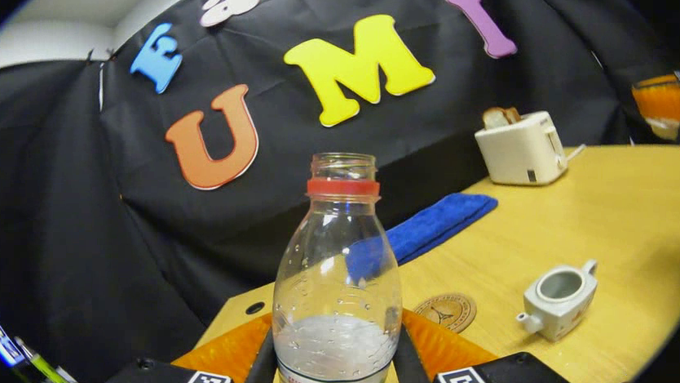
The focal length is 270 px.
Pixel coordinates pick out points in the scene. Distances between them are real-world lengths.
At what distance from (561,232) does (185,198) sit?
85.9 centimetres

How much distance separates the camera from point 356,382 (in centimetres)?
7.6

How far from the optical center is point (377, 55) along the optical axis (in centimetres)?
60.9

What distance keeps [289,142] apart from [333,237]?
1.926 feet

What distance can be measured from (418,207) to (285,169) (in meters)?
0.357

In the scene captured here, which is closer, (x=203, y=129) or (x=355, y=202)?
(x=355, y=202)

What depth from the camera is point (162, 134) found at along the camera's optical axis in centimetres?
65.5

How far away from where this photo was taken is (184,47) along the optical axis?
0.641 m

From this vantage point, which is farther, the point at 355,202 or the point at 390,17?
the point at 390,17

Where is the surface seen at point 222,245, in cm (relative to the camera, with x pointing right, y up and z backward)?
(-33.3, -17.0, -67.4)

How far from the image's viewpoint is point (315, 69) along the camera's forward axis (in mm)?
613

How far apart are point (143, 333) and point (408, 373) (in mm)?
778

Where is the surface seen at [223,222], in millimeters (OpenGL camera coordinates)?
(-320, -94, -662)

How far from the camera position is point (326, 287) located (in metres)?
0.085

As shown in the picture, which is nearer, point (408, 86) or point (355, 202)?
point (355, 202)

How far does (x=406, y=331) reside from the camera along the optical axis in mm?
97

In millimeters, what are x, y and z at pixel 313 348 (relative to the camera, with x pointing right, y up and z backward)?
(-10, -65, -79)

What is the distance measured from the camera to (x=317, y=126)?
637 mm

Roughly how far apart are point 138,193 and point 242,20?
0.690 m

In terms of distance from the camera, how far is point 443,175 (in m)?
0.647

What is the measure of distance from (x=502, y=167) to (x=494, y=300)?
1.483 feet
